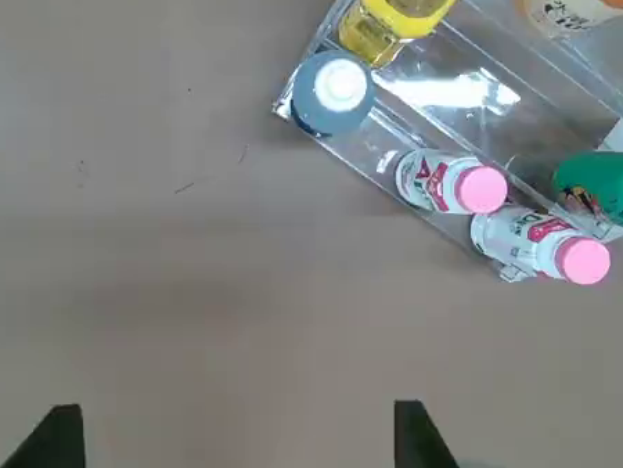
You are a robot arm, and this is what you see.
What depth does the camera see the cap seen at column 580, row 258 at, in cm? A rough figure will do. 45cm
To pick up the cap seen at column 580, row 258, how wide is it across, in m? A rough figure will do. 0.04m
